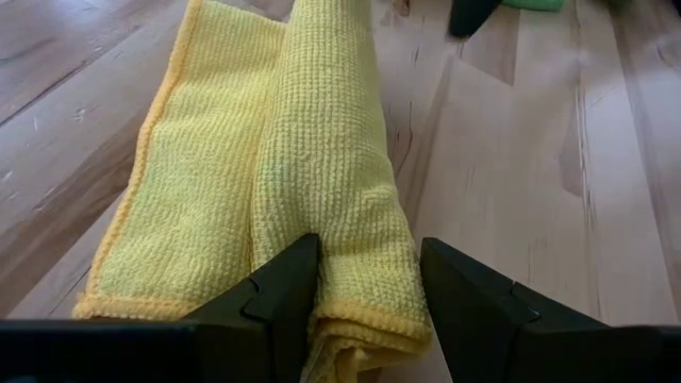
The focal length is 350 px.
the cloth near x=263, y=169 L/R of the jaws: Left
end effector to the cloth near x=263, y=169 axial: 0.008 m
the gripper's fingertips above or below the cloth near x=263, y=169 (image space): Below
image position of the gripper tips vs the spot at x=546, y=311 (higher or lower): Higher
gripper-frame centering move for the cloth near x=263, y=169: Left: 0.035 m, then up: 0.026 m
